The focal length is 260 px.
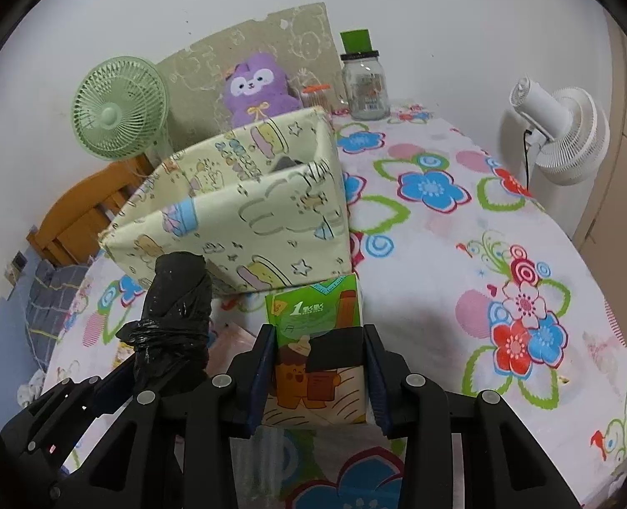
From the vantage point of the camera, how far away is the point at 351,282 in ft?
0.390

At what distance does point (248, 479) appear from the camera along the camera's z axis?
0.107m

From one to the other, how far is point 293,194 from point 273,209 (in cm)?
1.5

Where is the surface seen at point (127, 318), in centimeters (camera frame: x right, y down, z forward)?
(-21.5, 7.1, 23.2)

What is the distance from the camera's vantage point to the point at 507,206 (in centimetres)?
20.5

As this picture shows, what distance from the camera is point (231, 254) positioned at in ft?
0.555

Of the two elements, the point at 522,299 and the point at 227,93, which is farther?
the point at 227,93

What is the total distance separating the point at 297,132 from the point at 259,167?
2.31 inches

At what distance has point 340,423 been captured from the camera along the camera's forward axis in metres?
0.083

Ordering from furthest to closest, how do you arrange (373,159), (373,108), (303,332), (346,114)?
(346,114)
(373,108)
(373,159)
(303,332)

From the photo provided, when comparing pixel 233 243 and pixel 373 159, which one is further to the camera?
pixel 373 159

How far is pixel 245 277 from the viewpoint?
18.8cm

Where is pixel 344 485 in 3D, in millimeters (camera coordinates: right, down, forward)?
(17, 125, 97)

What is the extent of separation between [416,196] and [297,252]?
150mm

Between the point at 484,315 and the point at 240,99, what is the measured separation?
1.682 ft

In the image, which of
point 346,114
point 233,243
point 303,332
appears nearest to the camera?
point 303,332

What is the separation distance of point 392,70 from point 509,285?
21.61 inches

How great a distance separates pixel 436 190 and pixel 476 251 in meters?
0.092

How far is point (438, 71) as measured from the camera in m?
0.448

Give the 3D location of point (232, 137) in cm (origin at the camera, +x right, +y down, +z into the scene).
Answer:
(-8.8, -12.8, 25.0)

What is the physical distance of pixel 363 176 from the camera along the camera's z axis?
293 millimetres

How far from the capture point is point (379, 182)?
27.6 cm

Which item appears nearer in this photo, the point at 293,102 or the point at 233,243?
the point at 233,243
